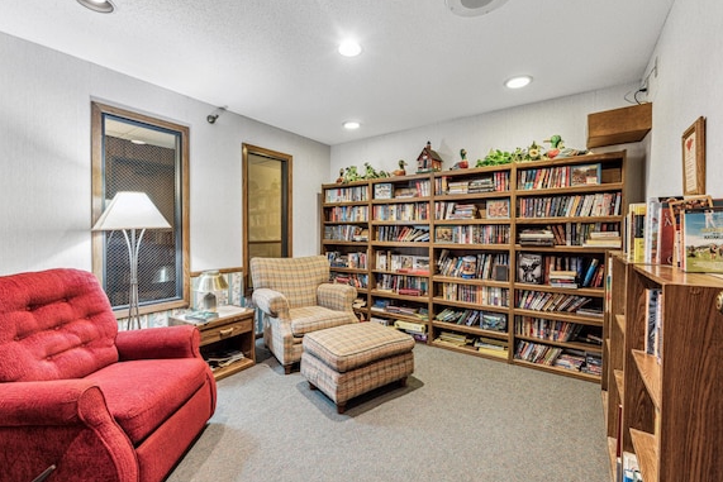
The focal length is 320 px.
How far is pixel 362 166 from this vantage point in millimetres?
4117

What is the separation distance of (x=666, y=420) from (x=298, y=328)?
7.43ft

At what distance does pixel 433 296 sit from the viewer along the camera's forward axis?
3.36m

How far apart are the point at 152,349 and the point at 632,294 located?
2378 millimetres

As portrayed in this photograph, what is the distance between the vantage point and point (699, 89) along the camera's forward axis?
127 cm

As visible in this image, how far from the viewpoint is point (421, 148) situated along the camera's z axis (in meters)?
3.64

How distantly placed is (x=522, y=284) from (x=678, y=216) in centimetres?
187

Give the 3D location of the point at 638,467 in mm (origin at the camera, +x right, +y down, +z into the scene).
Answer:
(940, 766, 1102)

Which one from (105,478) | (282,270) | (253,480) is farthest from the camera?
(282,270)

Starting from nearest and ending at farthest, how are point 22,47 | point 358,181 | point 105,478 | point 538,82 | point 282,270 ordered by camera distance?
1. point 105,478
2. point 22,47
3. point 538,82
4. point 282,270
5. point 358,181

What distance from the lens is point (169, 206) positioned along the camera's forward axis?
2789mm

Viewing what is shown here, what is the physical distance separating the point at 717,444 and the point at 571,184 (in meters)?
2.33

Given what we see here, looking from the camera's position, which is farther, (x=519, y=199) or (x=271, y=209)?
(x=271, y=209)

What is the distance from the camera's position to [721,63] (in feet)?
3.56

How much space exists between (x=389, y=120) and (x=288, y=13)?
6.10ft

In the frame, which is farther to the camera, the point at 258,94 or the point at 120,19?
the point at 258,94

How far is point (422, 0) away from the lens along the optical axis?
1613 mm

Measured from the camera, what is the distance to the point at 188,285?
287cm

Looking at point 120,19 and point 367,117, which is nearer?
point 120,19

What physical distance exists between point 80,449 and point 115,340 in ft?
2.66

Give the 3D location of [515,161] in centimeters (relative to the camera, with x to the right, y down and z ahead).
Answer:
(140, -73, 287)

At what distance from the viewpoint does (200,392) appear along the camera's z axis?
1.84 m

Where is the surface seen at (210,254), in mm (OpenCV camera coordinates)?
(-1445, 128, 3056)
